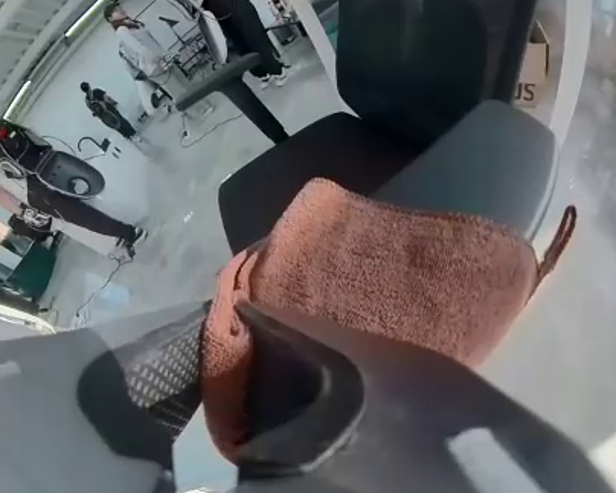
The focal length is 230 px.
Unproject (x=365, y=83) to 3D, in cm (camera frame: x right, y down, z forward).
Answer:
(16.8, -39.3, 50.4)

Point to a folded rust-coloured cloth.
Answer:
(395, 260)

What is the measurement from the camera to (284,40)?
210.2 cm

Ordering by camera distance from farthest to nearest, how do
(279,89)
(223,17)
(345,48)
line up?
1. (279,89)
2. (223,17)
3. (345,48)

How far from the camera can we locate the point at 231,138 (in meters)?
1.747

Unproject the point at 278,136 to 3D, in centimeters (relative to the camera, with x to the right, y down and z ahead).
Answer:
(-7.7, -32.3, 63.3)

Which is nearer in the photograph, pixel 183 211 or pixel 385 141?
pixel 385 141

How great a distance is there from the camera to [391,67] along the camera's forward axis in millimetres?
425

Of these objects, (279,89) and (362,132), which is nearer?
(362,132)

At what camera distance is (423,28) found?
0.315 metres

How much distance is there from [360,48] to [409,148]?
270 millimetres

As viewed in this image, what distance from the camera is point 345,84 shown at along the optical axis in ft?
1.816

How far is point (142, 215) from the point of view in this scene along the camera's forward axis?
1.812 metres

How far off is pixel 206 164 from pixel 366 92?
1.612 m

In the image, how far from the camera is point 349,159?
56.3 cm

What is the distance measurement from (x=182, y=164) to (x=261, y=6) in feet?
6.028

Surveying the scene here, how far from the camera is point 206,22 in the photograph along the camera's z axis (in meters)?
1.098

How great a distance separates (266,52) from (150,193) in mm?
1833
